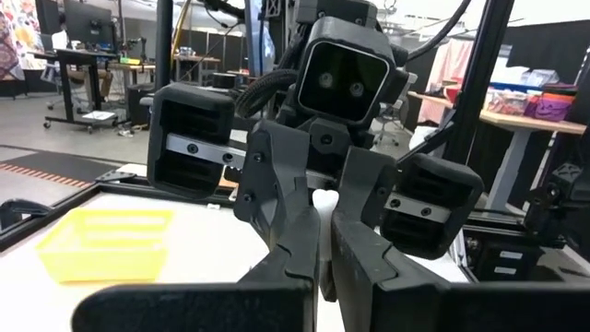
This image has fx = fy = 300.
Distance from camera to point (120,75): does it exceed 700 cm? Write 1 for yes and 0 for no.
0
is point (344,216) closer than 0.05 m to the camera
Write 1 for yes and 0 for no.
0
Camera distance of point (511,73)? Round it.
2.15 m.
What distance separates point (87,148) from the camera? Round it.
3.08 m.
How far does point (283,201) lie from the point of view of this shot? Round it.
0.13 m.
